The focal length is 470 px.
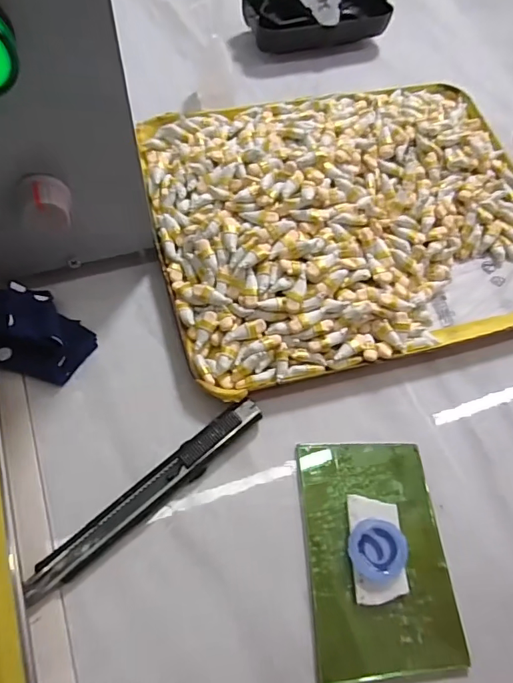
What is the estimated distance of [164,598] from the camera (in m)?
0.21

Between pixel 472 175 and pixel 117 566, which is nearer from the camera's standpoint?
pixel 117 566

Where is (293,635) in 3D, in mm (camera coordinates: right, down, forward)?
(17, 132, 207)

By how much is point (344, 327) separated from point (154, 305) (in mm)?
109

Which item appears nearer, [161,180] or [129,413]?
[129,413]

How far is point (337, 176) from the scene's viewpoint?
11.01 inches

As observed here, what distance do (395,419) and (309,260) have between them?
0.10 m

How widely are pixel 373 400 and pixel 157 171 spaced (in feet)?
0.62

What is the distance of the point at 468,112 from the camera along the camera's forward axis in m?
0.35

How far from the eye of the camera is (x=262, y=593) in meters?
0.21

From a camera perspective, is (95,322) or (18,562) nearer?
(18,562)

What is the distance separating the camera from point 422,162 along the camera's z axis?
310mm

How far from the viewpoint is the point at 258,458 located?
0.24 m

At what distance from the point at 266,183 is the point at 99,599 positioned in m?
0.23

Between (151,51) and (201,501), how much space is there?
32.6cm

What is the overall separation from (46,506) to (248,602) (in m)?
0.11

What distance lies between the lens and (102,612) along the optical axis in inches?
8.09

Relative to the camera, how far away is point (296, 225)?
0.27 metres

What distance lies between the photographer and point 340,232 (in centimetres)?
27.0

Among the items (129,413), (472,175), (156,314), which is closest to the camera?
(129,413)

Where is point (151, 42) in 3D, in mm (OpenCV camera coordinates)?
(-78, -224, 366)

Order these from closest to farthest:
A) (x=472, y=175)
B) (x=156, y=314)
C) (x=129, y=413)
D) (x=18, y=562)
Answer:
1. (x=18, y=562)
2. (x=129, y=413)
3. (x=156, y=314)
4. (x=472, y=175)

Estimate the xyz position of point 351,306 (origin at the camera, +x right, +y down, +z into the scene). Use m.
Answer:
(0.051, -0.018, 0.253)
